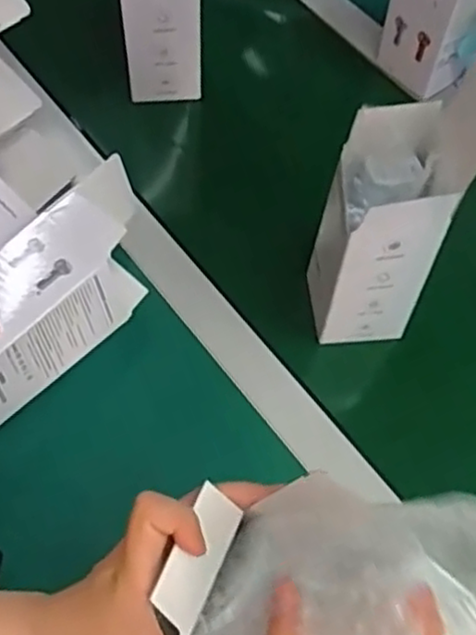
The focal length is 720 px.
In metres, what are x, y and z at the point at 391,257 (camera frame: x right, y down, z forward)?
(0.105, -0.042, 0.497)

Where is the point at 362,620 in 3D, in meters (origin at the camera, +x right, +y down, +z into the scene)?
(0.041, 0.100, 0.241)

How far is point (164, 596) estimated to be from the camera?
326mm

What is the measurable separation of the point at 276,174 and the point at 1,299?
2.200 ft

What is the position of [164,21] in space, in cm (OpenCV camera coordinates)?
(-6.6, -26.4, 63.6)

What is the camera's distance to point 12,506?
548 millimetres

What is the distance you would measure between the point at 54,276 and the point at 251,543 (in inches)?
10.73

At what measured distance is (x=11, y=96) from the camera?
610mm

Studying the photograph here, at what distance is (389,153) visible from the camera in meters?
0.497

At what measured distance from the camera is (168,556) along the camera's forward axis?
1.077ft

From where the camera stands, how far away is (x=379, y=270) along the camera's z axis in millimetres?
510

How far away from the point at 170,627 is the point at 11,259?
1.044 feet

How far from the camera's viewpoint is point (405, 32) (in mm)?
699

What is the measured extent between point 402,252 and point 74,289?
0.240 meters

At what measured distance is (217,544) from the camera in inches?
13.62

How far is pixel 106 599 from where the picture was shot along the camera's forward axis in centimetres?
33.6
